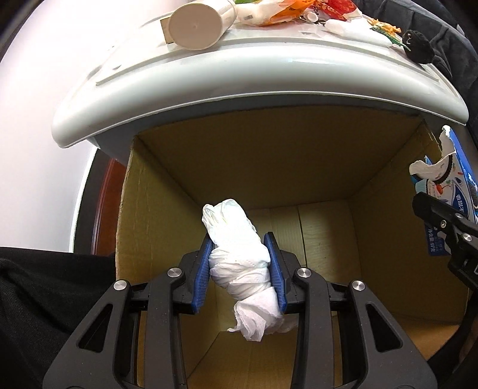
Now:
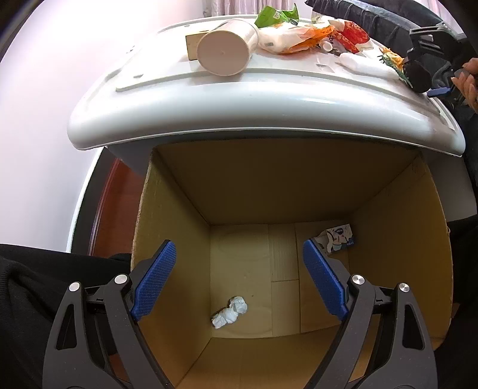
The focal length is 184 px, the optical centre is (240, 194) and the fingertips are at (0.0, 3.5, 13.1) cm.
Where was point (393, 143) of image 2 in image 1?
[393, 109]
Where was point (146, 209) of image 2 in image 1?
[129, 199]
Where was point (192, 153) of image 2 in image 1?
[175, 135]
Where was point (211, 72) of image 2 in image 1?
[187, 49]
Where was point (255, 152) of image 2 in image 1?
[242, 127]
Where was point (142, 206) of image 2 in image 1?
[124, 196]
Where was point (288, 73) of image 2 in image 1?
[269, 41]
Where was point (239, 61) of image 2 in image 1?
[214, 32]
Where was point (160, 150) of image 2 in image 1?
[142, 137]
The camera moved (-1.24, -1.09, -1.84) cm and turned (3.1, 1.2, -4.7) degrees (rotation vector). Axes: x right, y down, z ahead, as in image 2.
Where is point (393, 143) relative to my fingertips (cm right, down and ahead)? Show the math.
In image 1: (393, 109)
Lens distortion: too large to triangulate
Estimated depth ≈ 15.1 cm
Right of the camera ≈ 17.8 cm
Down from the camera ≈ -5.9 cm
Offset = (right, down, depth) − fingertips = (17.8, -5.9, 15.1) − (0.0, 3.5, 13.1) = (17.8, -9.4, 2.0) cm
Would the fingertips close on that exact spot? no
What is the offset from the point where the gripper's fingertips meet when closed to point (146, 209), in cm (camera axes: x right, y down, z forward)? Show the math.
In image 1: (129, 199)
Lens distortion: too large to triangulate
Estimated depth ≈ 15.3 cm
Right of the camera ≈ -8.7 cm
Down from the camera ≈ 1.4 cm
Offset = (right, down, depth) − fingertips = (-8.7, 1.4, 15.3) − (0.0, 3.5, 13.1) = (-8.7, -2.1, 2.2) cm
Would the fingertips close on that exact spot? no
